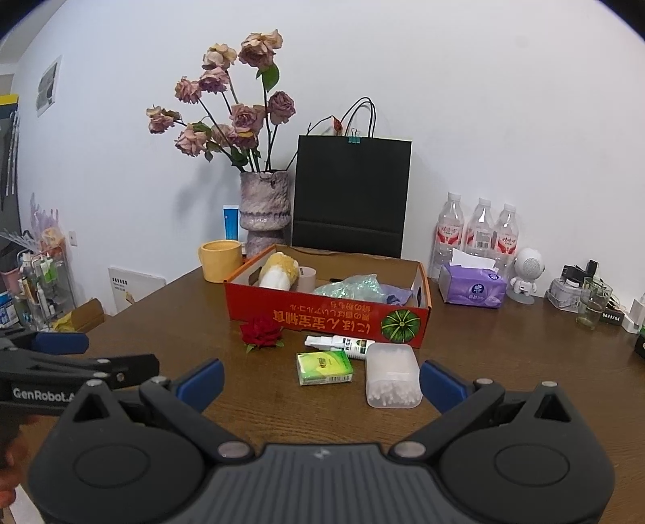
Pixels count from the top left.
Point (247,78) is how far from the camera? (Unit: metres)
0.681 metres
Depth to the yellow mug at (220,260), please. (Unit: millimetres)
629 millimetres
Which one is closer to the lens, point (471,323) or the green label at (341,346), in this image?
The green label at (341,346)
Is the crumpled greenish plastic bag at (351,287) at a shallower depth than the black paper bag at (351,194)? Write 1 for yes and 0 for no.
1
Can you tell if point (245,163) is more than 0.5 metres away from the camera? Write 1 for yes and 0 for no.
1
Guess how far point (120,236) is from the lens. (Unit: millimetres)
1060 millimetres
